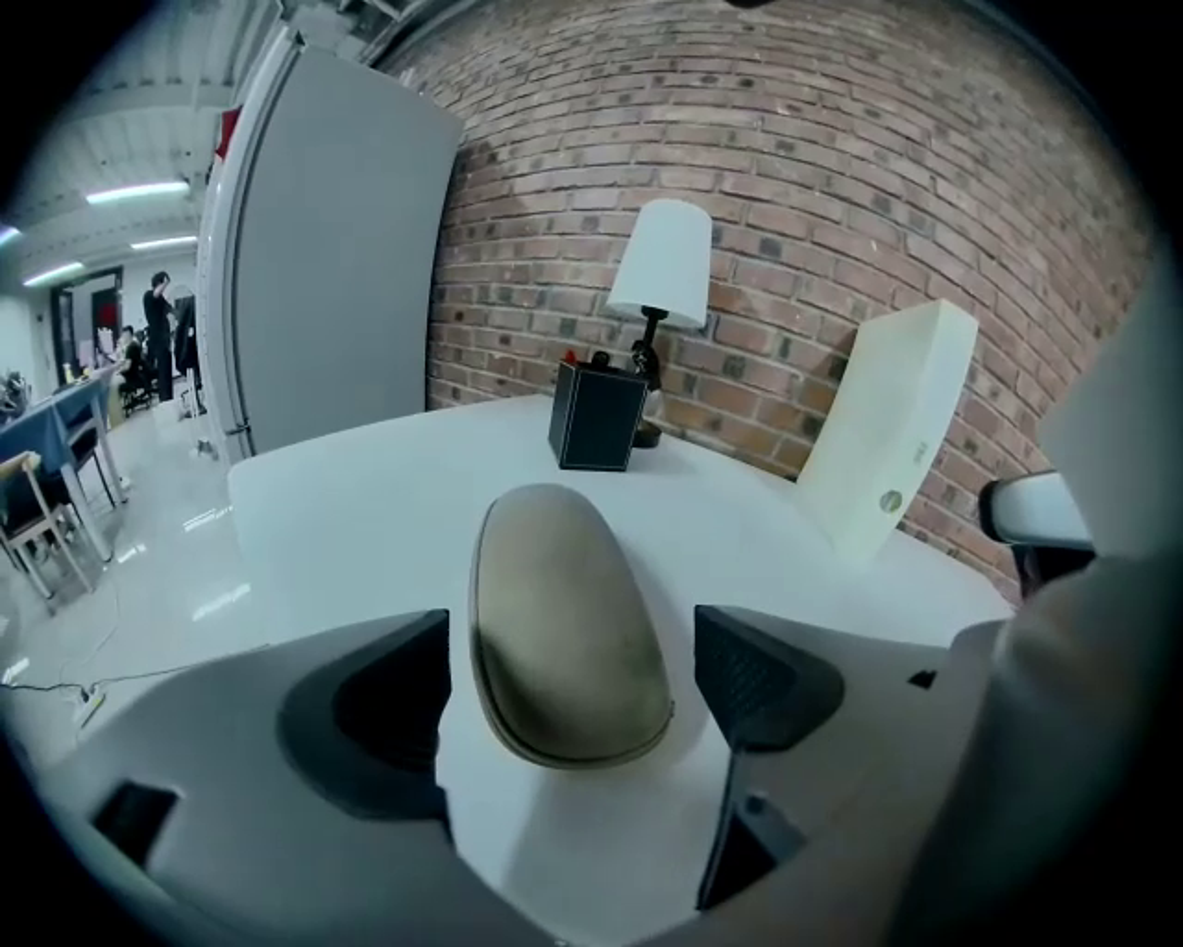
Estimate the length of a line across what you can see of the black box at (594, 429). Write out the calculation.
Real size ≈ 11.5 cm
Edges: (589, 468), (604, 370)
Size in pixels = sqrt((604 - 589)^2 + (468 - 370)^2) = 99 px
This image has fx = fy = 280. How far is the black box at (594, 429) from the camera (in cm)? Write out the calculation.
Depth = focal length * real size / size in pixels = 280 * 11.5 / 99 = 32.5 cm
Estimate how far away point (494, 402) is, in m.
0.535
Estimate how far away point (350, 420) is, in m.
0.580
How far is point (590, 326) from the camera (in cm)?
57.0
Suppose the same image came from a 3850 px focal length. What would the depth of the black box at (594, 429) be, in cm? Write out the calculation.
Depth = focal length * real size / size in pixels = 3850 * 11.5 / 99 = 447.2 cm
